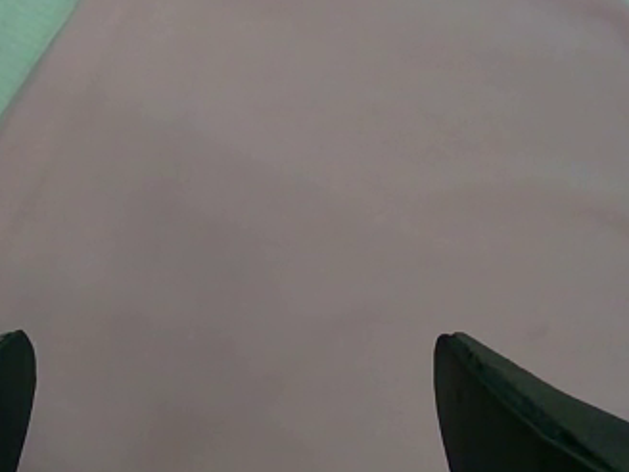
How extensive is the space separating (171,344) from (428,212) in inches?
4.96

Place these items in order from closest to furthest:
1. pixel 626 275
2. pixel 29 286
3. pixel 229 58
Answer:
pixel 29 286 < pixel 229 58 < pixel 626 275

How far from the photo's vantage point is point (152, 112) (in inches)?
10.44

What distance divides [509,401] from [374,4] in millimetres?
253

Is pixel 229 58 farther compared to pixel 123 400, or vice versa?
pixel 229 58

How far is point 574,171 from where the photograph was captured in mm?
370

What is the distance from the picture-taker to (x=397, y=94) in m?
0.324

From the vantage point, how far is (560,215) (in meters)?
0.359

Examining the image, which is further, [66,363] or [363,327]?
[363,327]

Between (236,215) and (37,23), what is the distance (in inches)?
3.73

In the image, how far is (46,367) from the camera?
228mm

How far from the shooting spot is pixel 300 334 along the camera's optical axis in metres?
0.275

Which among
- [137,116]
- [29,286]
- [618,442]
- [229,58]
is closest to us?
[618,442]

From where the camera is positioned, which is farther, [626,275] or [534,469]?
[626,275]

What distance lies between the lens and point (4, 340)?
13.3cm

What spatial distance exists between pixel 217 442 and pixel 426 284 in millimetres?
110

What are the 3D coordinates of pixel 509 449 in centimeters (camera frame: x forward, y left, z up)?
(10.8, -2.7, -3.0)

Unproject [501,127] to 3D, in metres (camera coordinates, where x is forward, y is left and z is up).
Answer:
(0.351, -0.084, 0.049)

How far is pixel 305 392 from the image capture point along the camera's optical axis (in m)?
0.271

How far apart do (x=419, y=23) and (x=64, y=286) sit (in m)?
0.196

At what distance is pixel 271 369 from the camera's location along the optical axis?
0.874ft

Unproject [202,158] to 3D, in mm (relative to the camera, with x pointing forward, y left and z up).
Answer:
(271, 41, 28)

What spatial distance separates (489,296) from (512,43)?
126 millimetres
